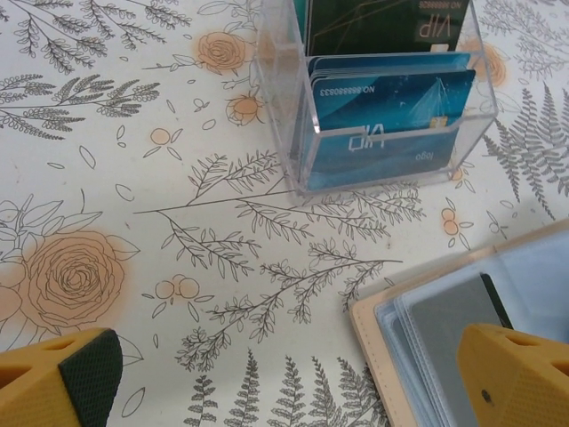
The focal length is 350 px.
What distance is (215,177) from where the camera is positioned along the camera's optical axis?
0.586ft

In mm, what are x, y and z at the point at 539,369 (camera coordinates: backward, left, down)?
(-66, -49, 30)

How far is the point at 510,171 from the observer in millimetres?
230

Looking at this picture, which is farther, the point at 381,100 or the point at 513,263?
the point at 513,263

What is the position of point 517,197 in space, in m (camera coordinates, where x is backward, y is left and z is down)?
(-0.225, -0.154, -0.011)

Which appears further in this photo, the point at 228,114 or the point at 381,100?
the point at 228,114

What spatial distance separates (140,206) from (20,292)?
2.32 inches

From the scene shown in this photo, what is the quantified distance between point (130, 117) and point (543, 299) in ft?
0.799

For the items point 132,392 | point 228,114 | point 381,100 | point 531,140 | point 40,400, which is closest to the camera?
point 40,400

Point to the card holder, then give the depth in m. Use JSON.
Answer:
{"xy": [444, 329], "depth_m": 0.173}

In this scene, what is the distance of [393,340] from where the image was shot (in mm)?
165

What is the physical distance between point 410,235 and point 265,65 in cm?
12.8

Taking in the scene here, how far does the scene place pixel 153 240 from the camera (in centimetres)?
16.3

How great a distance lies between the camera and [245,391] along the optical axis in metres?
0.154

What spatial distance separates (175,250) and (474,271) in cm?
15.5

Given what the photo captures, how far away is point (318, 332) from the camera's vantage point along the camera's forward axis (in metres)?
0.169

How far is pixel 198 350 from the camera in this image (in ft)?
0.505

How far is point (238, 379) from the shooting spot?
0.154 m
